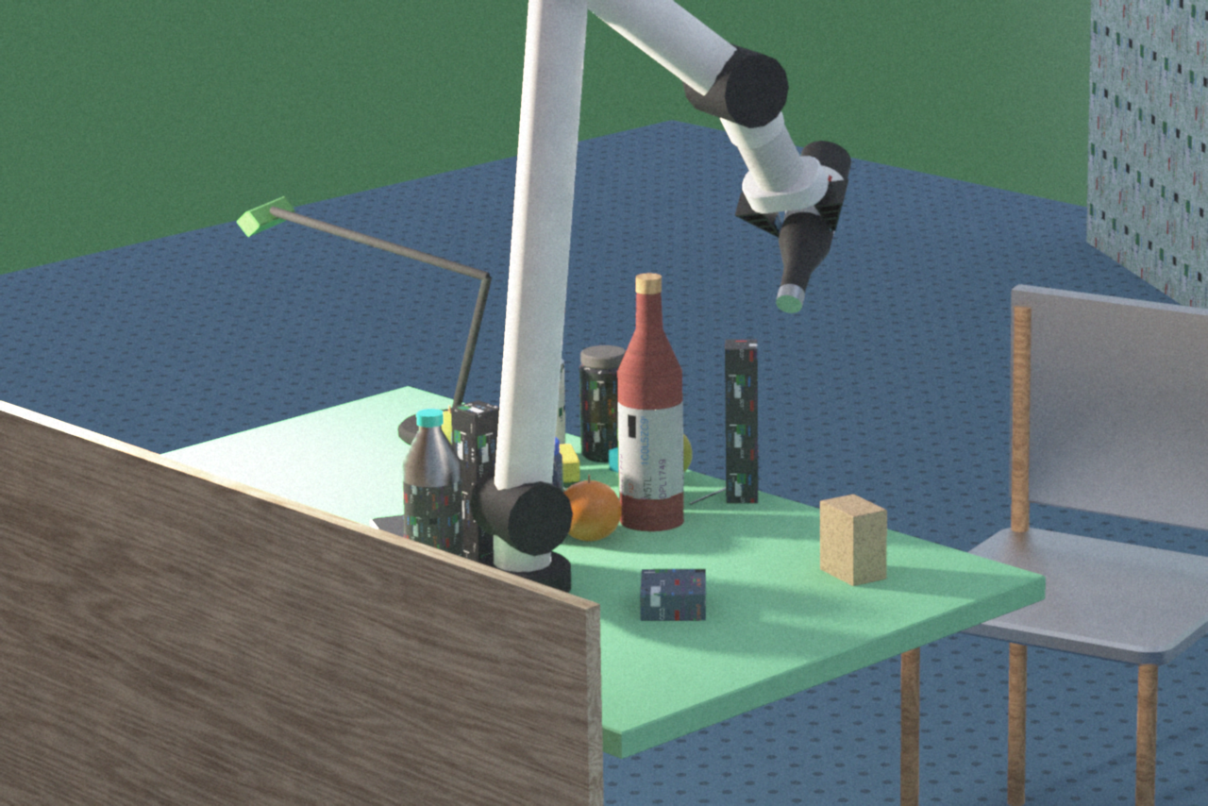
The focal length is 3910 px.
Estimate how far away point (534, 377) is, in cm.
431.6
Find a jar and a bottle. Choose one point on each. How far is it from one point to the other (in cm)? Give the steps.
Jar: pixel (599, 401), depth ~ 483.7 cm
Bottle: pixel (650, 420), depth ~ 456.7 cm
Gap in the image plane ~ 6.4 cm
Depth gap = 483.7 - 456.7 = 27.0 cm
Straight-line distance = sqrt(gap in the image plane**2 + depth gap**2) = sqrt(6.4**2 + 27.0**2) = 27.7 cm
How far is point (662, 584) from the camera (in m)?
4.333
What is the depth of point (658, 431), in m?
4.572
